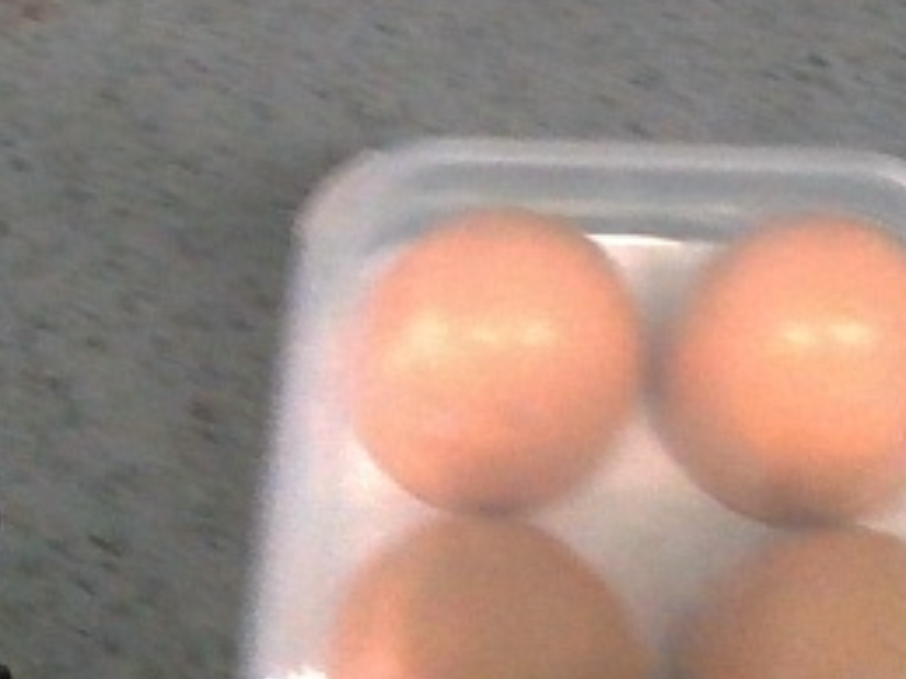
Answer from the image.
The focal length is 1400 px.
What gripper opening do I need for the egg seen at (494, 334)? In inches, please.
1.5
